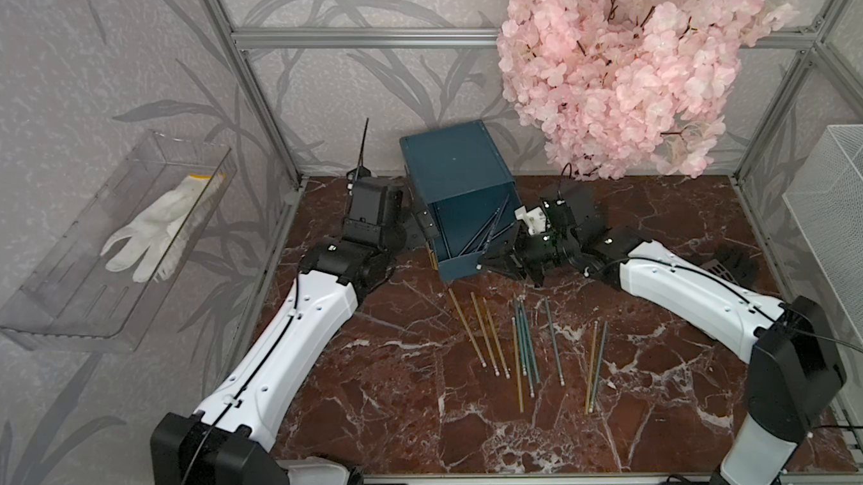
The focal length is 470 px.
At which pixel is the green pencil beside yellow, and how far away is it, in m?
(593, 400), 0.860 m
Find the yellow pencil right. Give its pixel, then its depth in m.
(596, 324), 0.960 m
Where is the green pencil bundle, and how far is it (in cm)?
(526, 337), 93.7 cm
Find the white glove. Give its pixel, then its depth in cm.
(160, 234), 69.0 cm
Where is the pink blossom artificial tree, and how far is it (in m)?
(616, 77), 0.635 m
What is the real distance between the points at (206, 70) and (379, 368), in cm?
67.2
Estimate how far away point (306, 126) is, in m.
1.151
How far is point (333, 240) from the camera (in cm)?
57.1
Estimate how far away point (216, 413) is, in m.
0.413
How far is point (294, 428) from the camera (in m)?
0.834
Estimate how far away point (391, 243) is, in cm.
63.8
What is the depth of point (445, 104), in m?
1.113
